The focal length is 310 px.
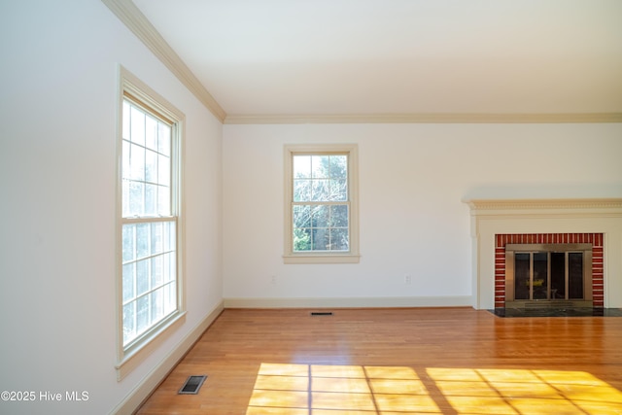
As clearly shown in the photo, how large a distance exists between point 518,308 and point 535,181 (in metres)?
1.80

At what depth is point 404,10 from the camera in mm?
2105

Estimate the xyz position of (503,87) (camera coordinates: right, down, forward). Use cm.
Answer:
(212, -131, 345)

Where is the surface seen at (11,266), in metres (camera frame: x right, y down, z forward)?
(-1.21, 0.24, 1.27)

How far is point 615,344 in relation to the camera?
125 inches

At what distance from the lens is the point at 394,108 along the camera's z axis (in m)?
4.12

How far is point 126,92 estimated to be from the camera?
6.99ft

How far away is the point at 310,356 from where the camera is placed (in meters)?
2.95

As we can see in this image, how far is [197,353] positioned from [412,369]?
78.1 inches

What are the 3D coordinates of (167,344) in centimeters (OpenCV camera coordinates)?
(-121, 116, 266)

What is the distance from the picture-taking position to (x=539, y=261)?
4402 millimetres

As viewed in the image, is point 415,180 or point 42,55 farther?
point 415,180

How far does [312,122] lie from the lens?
174 inches

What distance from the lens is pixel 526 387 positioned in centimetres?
242

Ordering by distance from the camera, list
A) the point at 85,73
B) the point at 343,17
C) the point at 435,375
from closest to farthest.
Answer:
1. the point at 85,73
2. the point at 343,17
3. the point at 435,375

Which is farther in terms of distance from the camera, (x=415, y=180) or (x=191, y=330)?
(x=415, y=180)

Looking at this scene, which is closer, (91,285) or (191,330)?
(91,285)

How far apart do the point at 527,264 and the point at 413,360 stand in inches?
105

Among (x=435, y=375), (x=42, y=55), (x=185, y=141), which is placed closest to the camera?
(x=42, y=55)

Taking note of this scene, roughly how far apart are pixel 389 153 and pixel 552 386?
305 centimetres

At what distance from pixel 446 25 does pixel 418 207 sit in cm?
259

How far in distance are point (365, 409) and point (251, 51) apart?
2882 millimetres

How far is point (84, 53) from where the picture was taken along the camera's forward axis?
1.66 m
